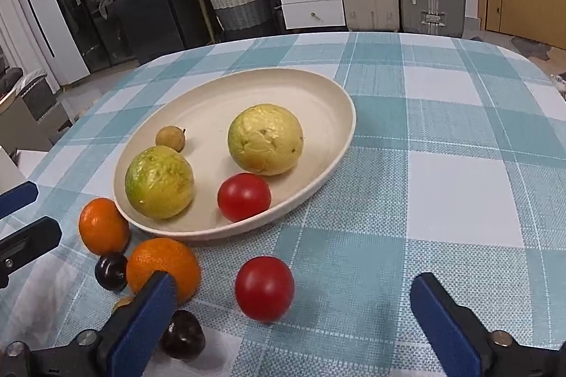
Q: Is a small leftward camera yaw a good way to centre the small brown longan @ (170, 138)?
A: Yes
Q: If the picture were mirrored top-to-bottom, would the small brown longan @ (170, 138) then sit nearer the bottom edge than the red tomato @ (244, 197)?
A: Yes
Q: Treating the image as a 2D array with row 0 at the bottom, is the red tomato @ (244, 197) in a lower-numbered row than the small brown longan @ (170, 138)?
A: Yes
